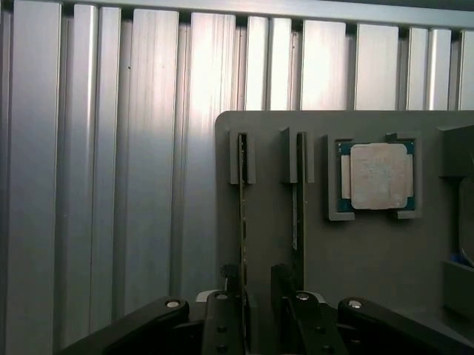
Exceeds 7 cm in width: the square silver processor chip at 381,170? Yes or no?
No
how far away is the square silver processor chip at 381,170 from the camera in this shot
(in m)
0.189 m
